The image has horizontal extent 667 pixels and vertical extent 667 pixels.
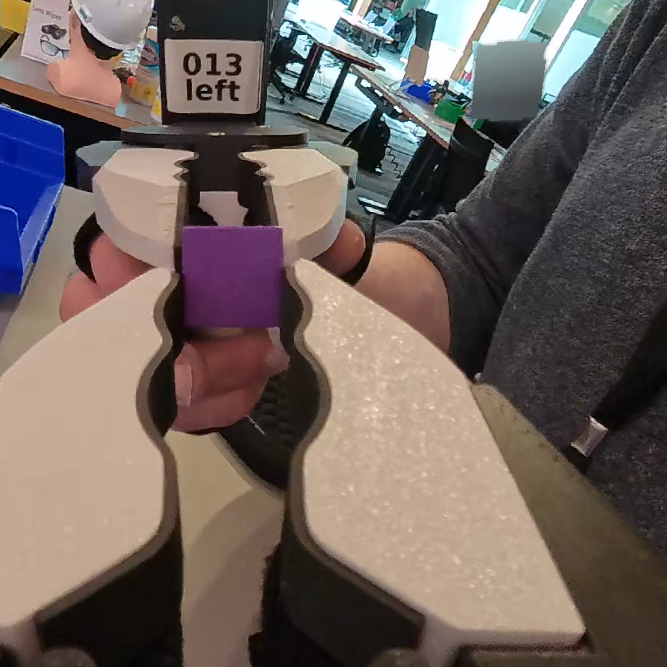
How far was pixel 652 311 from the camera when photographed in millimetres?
284

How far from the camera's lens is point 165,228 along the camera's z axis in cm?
13.8

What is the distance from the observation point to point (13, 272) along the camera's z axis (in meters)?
0.467

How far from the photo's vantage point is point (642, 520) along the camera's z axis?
0.263 m

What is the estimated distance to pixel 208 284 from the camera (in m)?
0.127

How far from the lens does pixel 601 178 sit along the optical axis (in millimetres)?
333

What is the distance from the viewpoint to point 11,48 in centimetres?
181.5

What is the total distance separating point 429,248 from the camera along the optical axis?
455 millimetres
